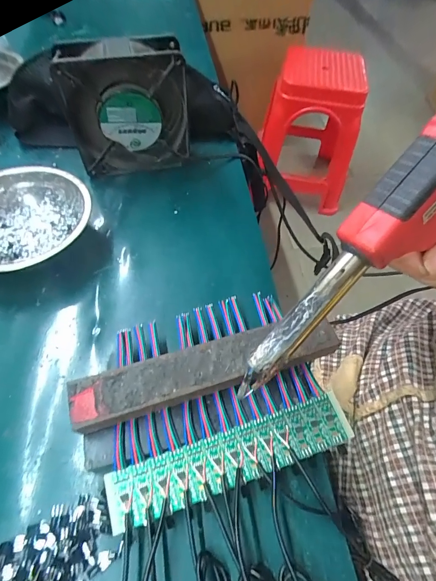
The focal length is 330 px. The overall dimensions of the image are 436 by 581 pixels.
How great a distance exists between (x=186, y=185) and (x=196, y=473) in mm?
289

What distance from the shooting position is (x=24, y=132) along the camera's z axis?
0.388 metres

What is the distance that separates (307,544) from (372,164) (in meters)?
1.628

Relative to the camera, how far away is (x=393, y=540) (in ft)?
0.838

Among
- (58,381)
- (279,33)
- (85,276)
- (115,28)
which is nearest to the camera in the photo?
(58,381)

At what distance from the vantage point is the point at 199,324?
26.8 cm

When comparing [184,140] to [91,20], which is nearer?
[184,140]

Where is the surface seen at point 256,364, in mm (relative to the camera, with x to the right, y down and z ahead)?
(22, 43, 190)

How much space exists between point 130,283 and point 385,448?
0.262 m

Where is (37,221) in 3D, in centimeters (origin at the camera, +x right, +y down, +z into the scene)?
(-17.7, -6.8, 32.0)

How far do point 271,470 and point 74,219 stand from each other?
0.927 feet

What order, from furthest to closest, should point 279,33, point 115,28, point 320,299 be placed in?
point 279,33, point 115,28, point 320,299

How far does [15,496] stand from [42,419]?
1.86 inches

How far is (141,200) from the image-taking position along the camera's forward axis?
1.163 ft

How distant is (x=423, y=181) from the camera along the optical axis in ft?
0.524

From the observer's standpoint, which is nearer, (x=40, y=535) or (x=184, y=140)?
(x=40, y=535)

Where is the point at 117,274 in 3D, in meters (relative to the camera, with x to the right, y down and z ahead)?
(-0.094, -0.015, 0.307)

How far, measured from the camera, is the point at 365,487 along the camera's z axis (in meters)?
0.293

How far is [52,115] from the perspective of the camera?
37.6cm

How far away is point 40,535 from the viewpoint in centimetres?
19.8

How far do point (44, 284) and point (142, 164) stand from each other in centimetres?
16.9

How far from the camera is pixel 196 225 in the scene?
342mm

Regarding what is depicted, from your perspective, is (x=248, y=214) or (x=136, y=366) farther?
(x=248, y=214)
